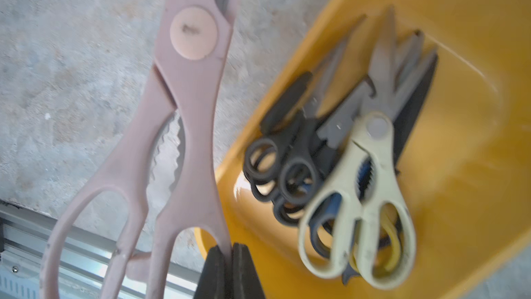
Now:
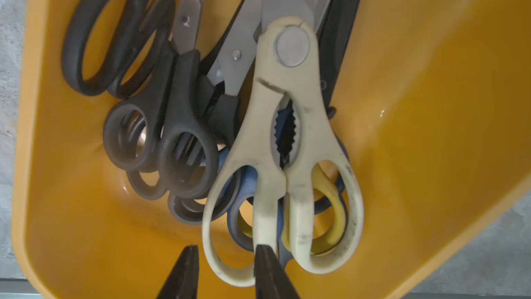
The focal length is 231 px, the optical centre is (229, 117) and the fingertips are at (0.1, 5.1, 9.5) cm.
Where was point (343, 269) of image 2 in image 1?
[396, 290]
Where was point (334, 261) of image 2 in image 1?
[389, 282]
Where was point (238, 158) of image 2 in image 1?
[331, 186]
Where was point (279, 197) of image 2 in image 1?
[355, 218]
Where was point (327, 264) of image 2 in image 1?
[384, 282]
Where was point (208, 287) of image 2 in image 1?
[290, 274]
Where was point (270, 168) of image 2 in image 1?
[352, 198]
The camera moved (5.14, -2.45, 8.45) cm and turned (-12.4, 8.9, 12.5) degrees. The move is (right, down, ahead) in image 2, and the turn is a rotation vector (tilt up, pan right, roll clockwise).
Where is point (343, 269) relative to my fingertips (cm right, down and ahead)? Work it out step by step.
Match in image 1: (396, 290)
Lens distortion: small
Corrected for the turn = (396, 290) rotated by (12.4, -8.9, -12.5) degrees = (355, 183)
Parallax in y = 183 - 269 = -86 px
Pixels from centre = 183 - 117 = 66 px
Depth = (focal length · move down - pixels from centre · move ahead) / parallax = (231 · (-2.45) - 66 · 8.45) / (-86) = (-565.95 - 557.7) / (-86) = -1123.65 / (-86) = 13.1 cm
Right of the camera ≈ 6.4 cm
Down from the camera ≈ 8.1 cm
From the fingertips = (right, down, depth) - fingertips = (6.4, 8.1, 13.1) - (0.1, 5.1, 9.5) = (6.3, 3.0, 3.6) cm
Would closing now pinch that exact spot? no
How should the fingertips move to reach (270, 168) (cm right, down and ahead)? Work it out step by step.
Match in image 1: (352, 198)
Lens distortion: small, but non-square pixels can throw off triangulation
Depth ≈ 9.9 cm
Right of the camera ≈ 1.8 cm
Down from the camera ≈ 2.0 cm
From the fingertips = (right, down, depth) - fingertips = (1.8, 2.0, 9.9) - (0.1, 5.1, 9.5) = (1.7, -3.1, 0.4) cm
Would closing now pinch that exact spot? no
